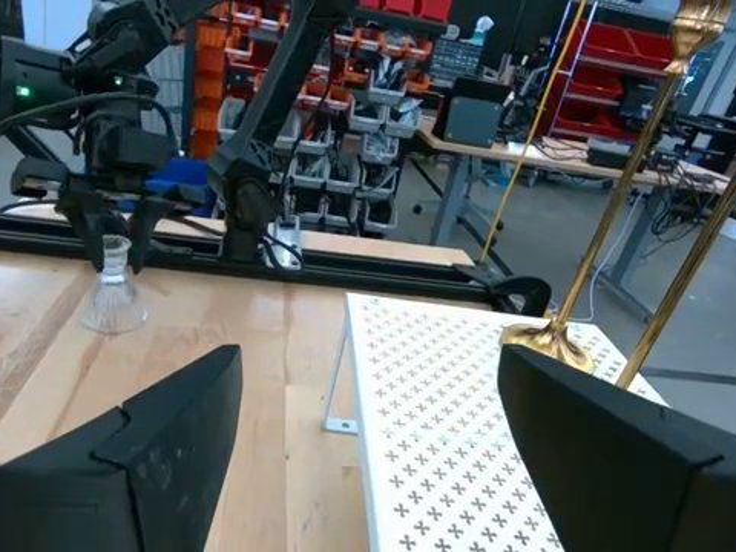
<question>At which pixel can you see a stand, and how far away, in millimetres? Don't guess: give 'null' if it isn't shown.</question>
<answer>(x=471, y=414), 295mm</answer>
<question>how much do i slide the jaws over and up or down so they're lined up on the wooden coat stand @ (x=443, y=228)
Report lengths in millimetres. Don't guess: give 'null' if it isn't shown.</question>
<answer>null</answer>
